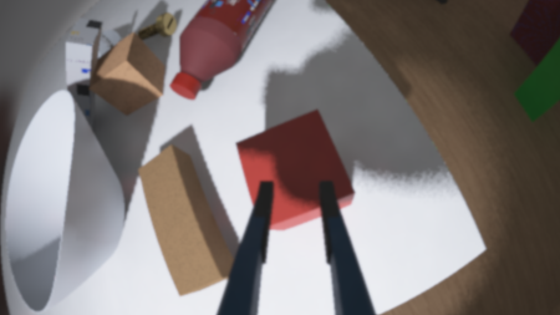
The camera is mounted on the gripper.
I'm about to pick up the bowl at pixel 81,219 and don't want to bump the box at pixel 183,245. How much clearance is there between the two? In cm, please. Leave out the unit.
4
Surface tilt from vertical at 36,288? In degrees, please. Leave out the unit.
25
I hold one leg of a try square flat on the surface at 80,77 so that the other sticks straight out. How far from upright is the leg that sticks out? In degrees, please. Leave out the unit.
90
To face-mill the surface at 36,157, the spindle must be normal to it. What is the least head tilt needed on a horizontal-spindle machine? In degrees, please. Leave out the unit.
26
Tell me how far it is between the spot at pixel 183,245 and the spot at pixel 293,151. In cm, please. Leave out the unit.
11
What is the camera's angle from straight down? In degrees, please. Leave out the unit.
23
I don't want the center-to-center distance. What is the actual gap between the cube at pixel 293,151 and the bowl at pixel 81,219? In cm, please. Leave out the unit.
13
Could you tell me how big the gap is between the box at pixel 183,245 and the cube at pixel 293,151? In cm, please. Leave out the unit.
5
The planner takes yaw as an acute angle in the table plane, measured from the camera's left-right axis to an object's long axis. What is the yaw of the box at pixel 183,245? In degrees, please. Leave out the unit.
61
